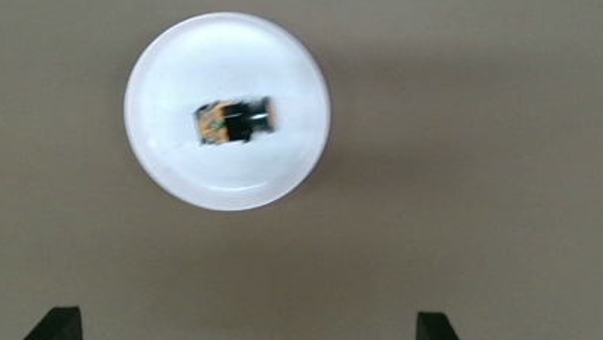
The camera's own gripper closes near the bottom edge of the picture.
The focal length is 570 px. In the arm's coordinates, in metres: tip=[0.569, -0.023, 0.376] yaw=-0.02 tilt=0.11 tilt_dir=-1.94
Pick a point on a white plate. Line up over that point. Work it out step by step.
White plate: pixel (211, 58)
Spot straight below the gripper: (291, 96)
Gap right in the image ≈ -0.072 m
Gap up in the image ≈ 0.036 m
Image right, in the arm's axes = (cos(yaw), sin(yaw)) = (cos(-0.02), sin(-0.02)) = (1.000, -0.020)
Image up, in the arm's axes = (-sin(yaw), cos(yaw)) = (0.020, 1.000)
Move = gap right × image right + gap up × image up = -0.072 × (1.000, -0.020) + 0.036 × (0.020, 1.000) = (-0.071, 0.037) m
Goal = tip + move = (0.569, -0.023) + (-0.071, 0.037) = (0.498, 0.014) m
Distance to move = √((-0.071)² + 0.037²) = 0.080 m
Lined up already (within 0.02 m)? 0.080 ≥ 0.02, so no
